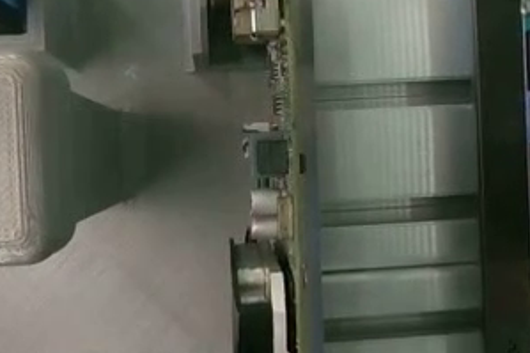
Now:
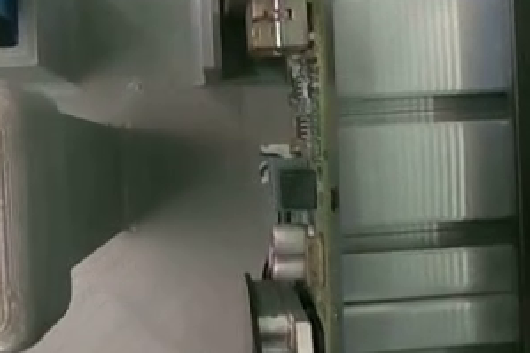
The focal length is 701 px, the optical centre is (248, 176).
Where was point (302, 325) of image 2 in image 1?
[275, 275]
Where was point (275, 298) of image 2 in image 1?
[255, 258]
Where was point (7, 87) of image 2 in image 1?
[29, 56]
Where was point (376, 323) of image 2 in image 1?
[352, 291]
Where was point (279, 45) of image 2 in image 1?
[254, 31]
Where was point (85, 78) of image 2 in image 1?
[87, 65]
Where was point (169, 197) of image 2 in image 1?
[162, 174]
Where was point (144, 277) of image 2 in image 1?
[140, 247]
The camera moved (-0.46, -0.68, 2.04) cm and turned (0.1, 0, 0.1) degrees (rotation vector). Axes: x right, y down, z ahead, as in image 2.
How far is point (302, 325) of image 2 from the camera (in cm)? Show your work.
In image 1: (275, 275)
Lens distortion: small
Corrected for the turn = (275, 275) rotated by (-0.1, 0, -0.1) degrees = (275, 276)
Parallax in y = 276 - 325 = -49 px
Pixels from centre = 276 - 176 = 100 px
Depth = (focal length * move down - pixels from centre * move ahead) / parallax = (701 * (-0.68) - 100 * 2.04) / (-49) = (-476.68 - 204) / (-49) = -680.68 / (-49) = 13.9 cm
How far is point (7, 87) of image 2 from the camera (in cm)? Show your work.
In image 1: (29, 56)
Lens distortion: small
Corrected for the turn = (29, 56) rotated by (-0.1, 0, -0.1) degrees = (29, 58)
Parallax in y = 58 - 87 = -29 px
Pixels from centre = 58 - 176 = -118 px
Depth = (focal length * move down - pixels from centre * move ahead) / parallax = (701 * (-0.68) - (-118) * 2.04) / (-29) = (-476.68 - (-240.72)) / (-29) = -235.96 / (-29) = 8.1 cm
